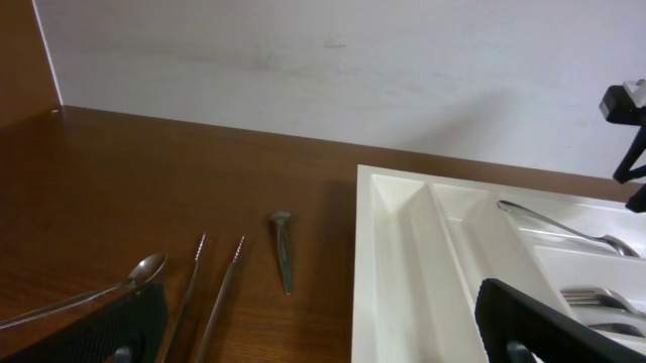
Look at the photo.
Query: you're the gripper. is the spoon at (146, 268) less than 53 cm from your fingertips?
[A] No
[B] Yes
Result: [B] Yes
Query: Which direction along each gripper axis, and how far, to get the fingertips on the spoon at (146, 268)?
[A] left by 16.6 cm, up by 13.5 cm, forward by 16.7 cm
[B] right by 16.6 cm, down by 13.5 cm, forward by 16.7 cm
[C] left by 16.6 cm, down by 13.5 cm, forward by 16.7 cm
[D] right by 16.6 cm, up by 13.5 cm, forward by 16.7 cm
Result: [C] left by 16.6 cm, down by 13.5 cm, forward by 16.7 cm
